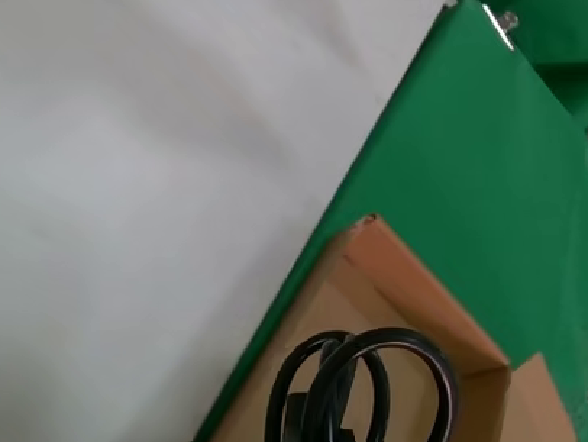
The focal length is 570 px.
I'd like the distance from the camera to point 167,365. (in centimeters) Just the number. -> 33.1
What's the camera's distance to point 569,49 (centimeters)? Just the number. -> 130.1
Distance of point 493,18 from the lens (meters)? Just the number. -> 0.830
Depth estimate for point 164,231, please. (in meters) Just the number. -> 0.364
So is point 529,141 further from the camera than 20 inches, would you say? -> Yes.
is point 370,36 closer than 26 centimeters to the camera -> No.
